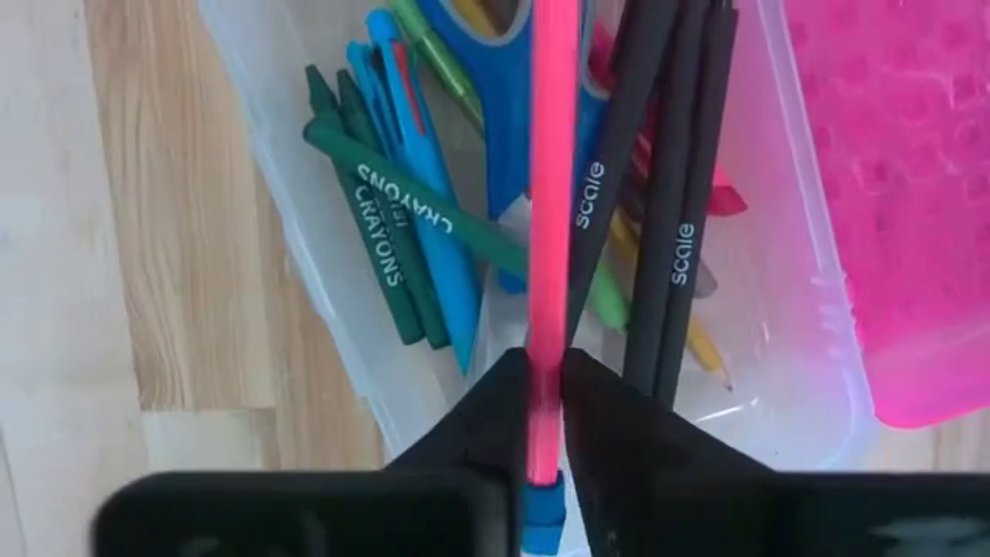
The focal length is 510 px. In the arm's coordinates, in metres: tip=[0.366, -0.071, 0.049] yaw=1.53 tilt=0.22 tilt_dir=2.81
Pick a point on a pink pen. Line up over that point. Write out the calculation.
Pink pen: at (545, 331)
Going straight down, the gripper lands at: (523, 324)
Offset right in the picture: about -0.001 m
Offset up in the picture: about 0.012 m
Picture right, in the arm's axes = (cos(yaw), sin(yaw)) = (cos(1.53), sin(1.53)) = (0.041, 0.999)
Picture up, in the arm's axes = (-sin(yaw), cos(yaw)) = (-0.999, 0.041)
Move = offset right * picture right + offset up * picture up = -0.001 * (0.041, 0.999) + 0.012 * (-0.999, 0.041) = (-0.012, -0.001) m
Target = tip + move = (0.366, -0.071) + (-0.012, -0.001) = (0.354, -0.072) m
Distance to move = sqrt((-0.012)^2 + (-0.001)^2) = 0.012 m
Lined up before the move (within 0.02 m)? 0.012 < 0.02, so yes
